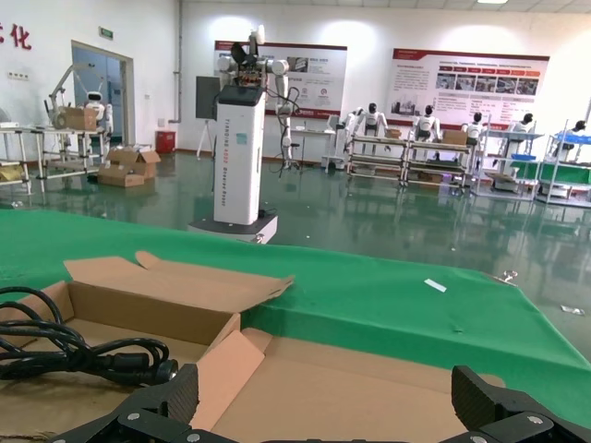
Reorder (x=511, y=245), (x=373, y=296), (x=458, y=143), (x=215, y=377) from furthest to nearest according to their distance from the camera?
1. (x=458, y=143)
2. (x=511, y=245)
3. (x=373, y=296)
4. (x=215, y=377)

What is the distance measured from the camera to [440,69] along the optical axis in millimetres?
6078

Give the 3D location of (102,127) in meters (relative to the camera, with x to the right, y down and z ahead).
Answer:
(-2.693, -1.323, 4.946)

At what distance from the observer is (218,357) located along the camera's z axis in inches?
14.01

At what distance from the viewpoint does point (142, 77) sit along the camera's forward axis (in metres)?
6.272

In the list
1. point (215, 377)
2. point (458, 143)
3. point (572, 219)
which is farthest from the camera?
point (458, 143)

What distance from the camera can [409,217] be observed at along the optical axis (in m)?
4.263

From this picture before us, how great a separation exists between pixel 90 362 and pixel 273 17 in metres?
7.069

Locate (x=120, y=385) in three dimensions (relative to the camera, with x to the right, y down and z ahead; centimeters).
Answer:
(-18.4, 16.8, 37.2)

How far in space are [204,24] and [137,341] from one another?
7403mm

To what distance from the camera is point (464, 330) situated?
1.721ft

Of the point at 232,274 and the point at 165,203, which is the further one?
the point at 165,203

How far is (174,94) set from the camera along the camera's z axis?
6983 mm

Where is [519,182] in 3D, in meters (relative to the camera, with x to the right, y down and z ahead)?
(3.519, -0.658, 5.688)

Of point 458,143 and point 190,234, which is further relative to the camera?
point 458,143

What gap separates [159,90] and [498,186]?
6.201m

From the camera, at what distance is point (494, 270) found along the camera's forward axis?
9.589 feet

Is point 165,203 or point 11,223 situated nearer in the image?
point 11,223

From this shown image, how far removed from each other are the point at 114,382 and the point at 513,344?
0.509 metres

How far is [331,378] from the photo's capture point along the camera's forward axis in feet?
1.328

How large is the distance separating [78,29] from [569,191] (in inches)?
299.50

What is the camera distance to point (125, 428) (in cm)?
10.4

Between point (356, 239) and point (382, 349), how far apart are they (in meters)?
2.976
